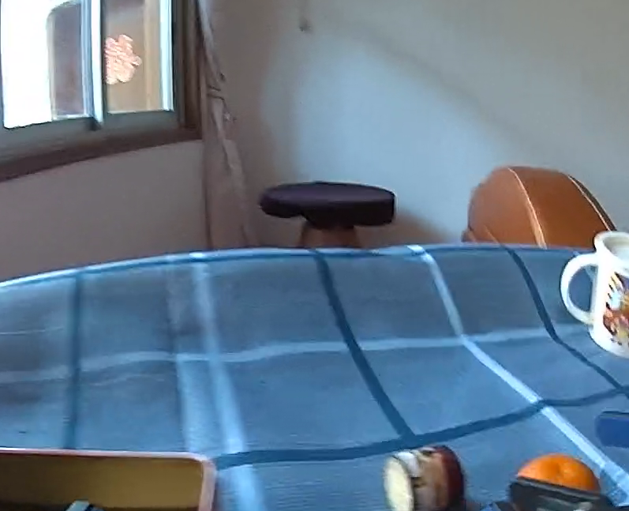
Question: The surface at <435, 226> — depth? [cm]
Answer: Maybe 250.3 cm.

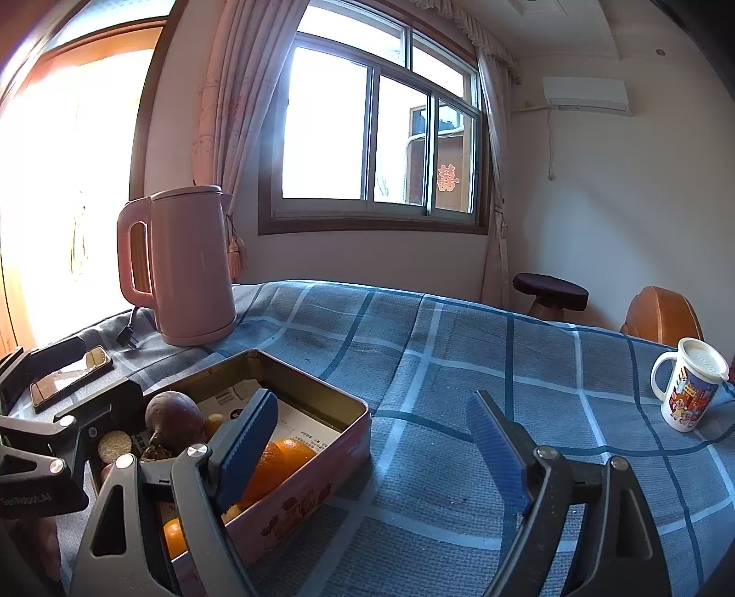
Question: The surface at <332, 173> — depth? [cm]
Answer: Maybe 128.6 cm.

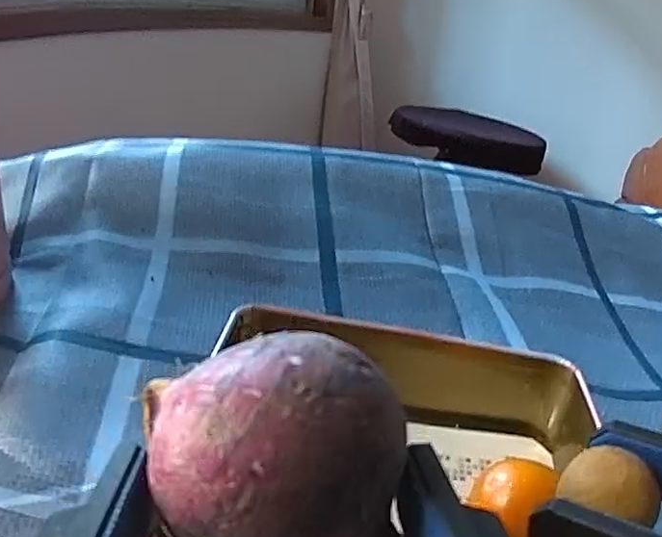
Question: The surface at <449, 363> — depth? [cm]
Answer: Maybe 24.4 cm.

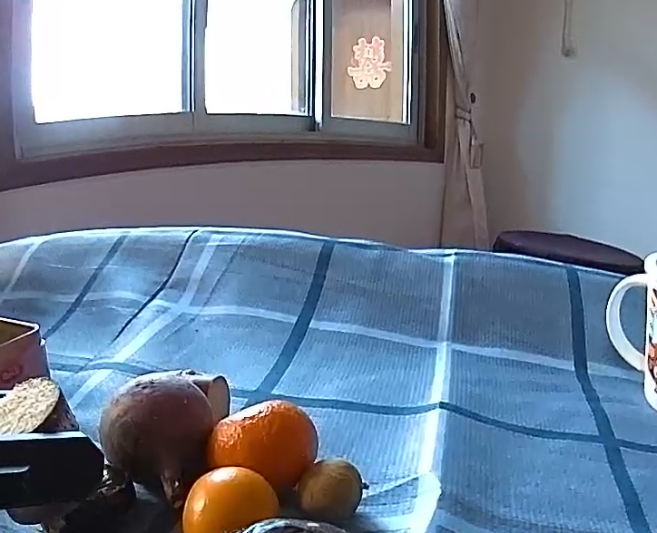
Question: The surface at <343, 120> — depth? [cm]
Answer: Maybe 204.7 cm.

